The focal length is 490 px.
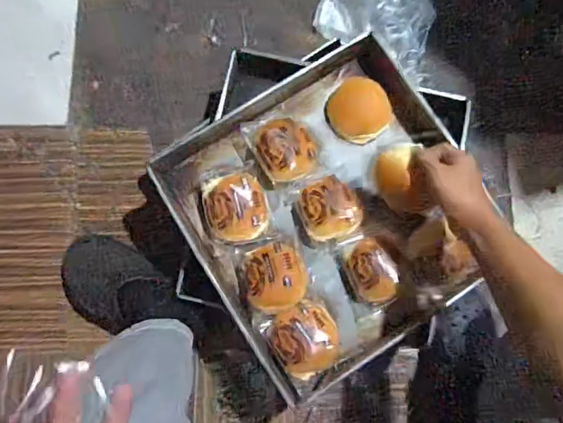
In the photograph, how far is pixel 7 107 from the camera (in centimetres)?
121.2

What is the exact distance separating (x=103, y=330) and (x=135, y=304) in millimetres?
66

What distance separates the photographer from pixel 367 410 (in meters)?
0.845

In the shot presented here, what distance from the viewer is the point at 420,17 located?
90.7 cm

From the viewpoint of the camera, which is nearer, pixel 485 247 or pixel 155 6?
pixel 485 247

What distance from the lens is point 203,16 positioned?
969 mm

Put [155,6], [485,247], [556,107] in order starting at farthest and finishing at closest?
[155,6] → [556,107] → [485,247]

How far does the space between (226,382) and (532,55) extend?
0.831m

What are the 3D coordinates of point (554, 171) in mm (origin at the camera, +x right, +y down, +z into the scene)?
(524, -77, 889)

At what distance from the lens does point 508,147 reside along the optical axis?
0.913 metres

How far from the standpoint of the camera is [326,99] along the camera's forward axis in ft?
2.605

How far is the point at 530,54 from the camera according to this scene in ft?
2.888

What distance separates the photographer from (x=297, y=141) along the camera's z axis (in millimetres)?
755

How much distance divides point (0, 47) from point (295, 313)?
3.089 feet

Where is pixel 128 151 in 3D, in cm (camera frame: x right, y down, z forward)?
(-28.7, -11.3, 95.7)

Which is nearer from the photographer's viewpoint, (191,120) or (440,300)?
(440,300)

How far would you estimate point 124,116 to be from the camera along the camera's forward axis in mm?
964

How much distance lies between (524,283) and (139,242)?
68.1 cm

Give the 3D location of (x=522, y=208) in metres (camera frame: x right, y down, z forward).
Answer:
(0.470, -0.006, 0.910)

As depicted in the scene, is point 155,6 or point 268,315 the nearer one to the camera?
point 268,315

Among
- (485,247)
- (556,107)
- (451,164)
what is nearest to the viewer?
(485,247)

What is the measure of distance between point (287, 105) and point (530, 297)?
1.577ft

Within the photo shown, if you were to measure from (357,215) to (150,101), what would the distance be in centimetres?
48.3
